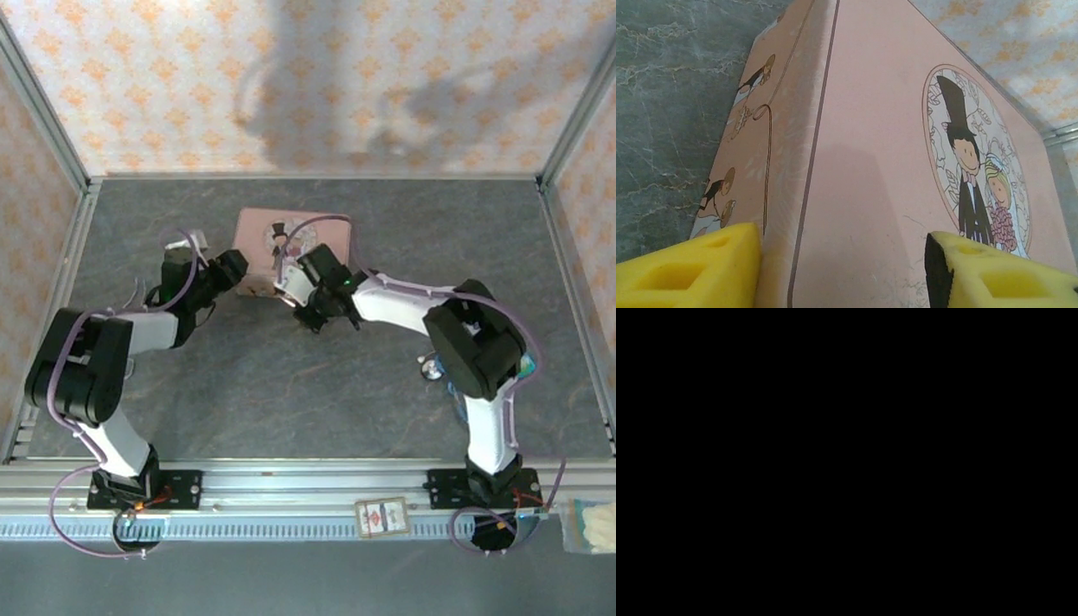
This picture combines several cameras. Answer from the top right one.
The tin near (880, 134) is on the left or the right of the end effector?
Right.
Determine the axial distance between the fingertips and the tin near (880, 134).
2 inches.
